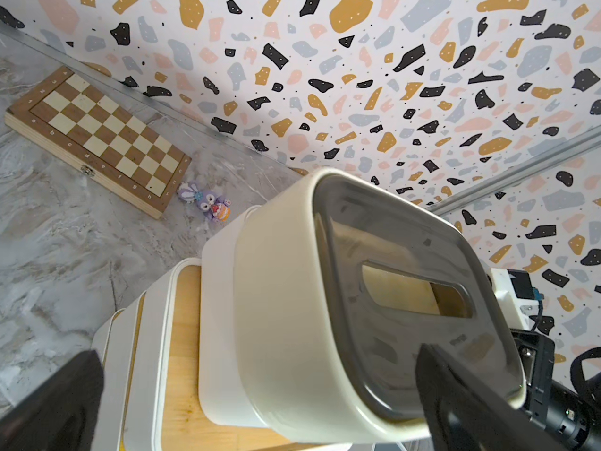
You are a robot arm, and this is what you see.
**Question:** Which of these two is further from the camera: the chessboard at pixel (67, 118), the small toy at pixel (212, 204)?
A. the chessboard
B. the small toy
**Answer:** B

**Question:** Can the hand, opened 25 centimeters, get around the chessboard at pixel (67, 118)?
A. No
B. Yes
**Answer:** B

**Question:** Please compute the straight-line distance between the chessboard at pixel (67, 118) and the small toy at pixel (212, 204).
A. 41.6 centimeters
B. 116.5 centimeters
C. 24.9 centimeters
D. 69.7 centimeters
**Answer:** C

